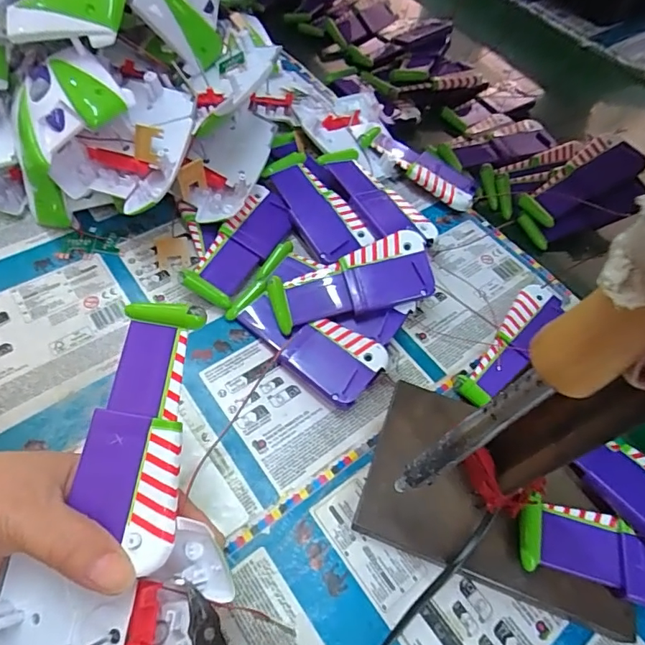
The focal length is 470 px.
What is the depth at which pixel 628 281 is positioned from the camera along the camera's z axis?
11.2 centimetres

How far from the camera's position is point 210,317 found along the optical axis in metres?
0.36

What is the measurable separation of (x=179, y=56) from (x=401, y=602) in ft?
1.41

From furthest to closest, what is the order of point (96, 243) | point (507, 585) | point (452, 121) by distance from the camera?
point (452, 121) > point (96, 243) > point (507, 585)

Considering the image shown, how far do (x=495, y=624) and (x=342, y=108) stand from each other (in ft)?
1.48

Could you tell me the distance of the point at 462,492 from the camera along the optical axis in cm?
28.4

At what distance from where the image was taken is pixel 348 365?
32.3 centimetres

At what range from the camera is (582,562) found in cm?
26.0

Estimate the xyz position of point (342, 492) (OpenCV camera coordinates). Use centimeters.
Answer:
(1.2, 10.7, 29.3)

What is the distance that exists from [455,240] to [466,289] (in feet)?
0.18

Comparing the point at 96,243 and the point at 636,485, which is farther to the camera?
the point at 96,243

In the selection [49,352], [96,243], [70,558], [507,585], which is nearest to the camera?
[70,558]

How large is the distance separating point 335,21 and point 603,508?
61.6 cm

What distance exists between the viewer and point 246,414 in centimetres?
31.6

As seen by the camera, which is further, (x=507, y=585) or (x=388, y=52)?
(x=388, y=52)

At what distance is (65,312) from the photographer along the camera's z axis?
1.139ft

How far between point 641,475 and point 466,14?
0.72 metres

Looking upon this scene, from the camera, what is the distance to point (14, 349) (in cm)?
32.8

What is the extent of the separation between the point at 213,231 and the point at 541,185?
0.31m

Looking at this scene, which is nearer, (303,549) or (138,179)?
(303,549)

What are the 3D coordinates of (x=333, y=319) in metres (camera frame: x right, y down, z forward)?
(0.008, -0.002, 0.341)

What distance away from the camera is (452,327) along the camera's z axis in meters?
0.37

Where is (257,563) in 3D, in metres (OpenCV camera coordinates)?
(-0.037, 0.138, 0.268)
